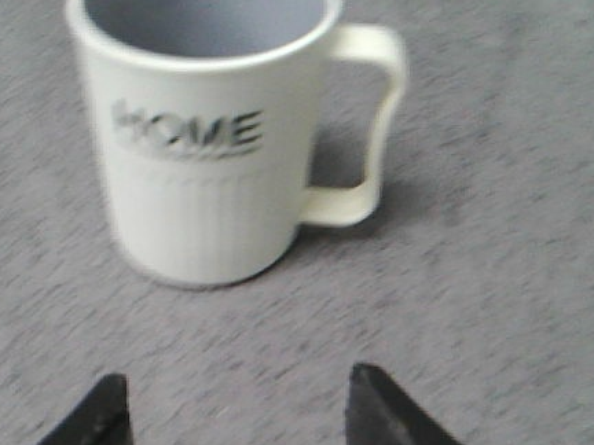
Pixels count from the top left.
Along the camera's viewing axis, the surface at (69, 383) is 220 mm out.
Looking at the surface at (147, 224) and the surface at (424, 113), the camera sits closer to the surface at (147, 224).
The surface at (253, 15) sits 253 mm from the camera.
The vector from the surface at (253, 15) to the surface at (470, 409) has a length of 158 mm.
